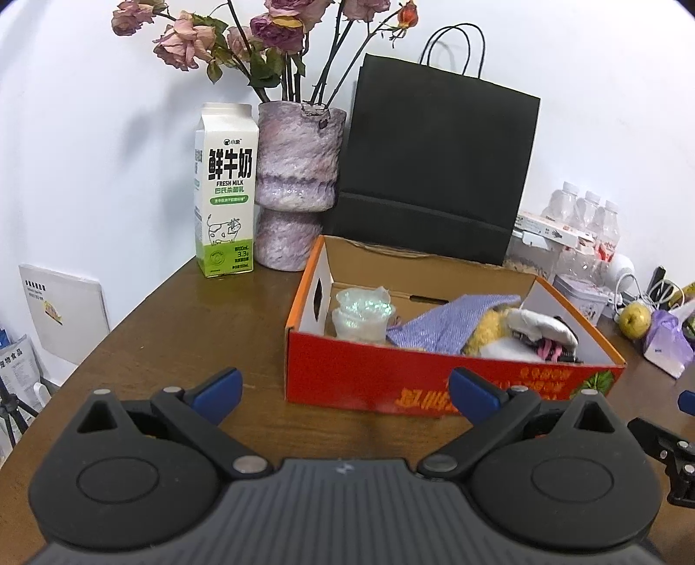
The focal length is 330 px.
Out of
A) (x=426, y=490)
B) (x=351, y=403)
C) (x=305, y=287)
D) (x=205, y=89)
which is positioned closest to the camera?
(x=426, y=490)

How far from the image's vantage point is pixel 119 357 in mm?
247

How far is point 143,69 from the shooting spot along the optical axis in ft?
1.38

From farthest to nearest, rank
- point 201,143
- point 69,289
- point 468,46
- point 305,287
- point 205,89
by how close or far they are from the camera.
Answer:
point 69,289, point 205,89, point 468,46, point 201,143, point 305,287

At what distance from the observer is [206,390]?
0.10 meters

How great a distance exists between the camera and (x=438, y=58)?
1.355 ft

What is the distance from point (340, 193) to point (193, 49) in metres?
0.26

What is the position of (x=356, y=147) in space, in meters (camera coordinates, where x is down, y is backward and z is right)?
(-0.186, -0.393, 0.015)

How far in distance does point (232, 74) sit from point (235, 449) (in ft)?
1.88

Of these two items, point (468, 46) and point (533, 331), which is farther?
point (468, 46)

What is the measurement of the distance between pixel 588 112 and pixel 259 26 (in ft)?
1.90

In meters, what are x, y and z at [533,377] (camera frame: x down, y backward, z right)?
(0.071, -0.222, 0.152)

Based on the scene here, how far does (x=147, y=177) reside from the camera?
51.7 centimetres

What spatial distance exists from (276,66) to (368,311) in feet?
1.07

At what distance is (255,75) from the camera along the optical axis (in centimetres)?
34.3

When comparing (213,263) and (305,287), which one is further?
(213,263)

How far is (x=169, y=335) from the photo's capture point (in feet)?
0.96

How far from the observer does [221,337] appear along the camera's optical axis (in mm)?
306

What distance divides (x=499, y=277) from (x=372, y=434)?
306 mm

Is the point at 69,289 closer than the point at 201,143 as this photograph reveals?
No

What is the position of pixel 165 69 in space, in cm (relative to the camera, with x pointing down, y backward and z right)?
(-40.7, -42.6, -33.3)

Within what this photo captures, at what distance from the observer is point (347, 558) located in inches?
1.40

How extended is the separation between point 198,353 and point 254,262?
0.739ft
